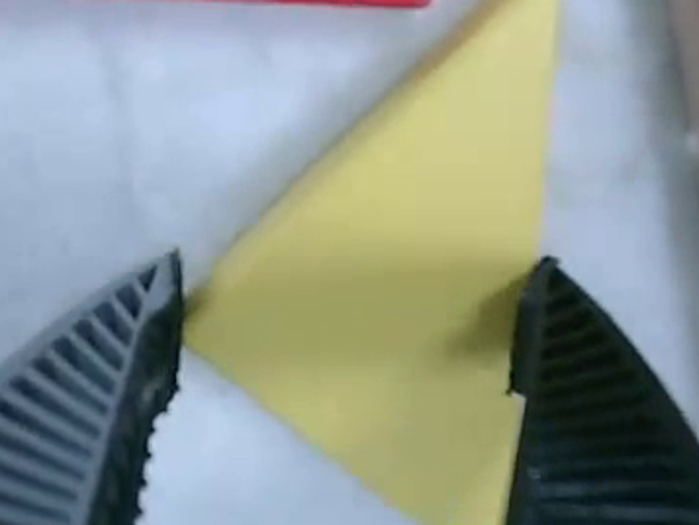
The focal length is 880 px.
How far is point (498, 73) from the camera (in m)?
0.114
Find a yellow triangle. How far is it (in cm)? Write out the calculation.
Location: (361, 312)
Endpoints: (249, 231), (534, 262)
Span in pixels = √((534 - 249)² + (262 - 231)²) = 287 px
True span ≈ 3.9 cm
Depth = focal length · true span / span in pixels = 880 · 3.9 / 287 = 12.0 cm
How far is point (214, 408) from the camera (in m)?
0.138
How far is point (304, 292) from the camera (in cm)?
12.0
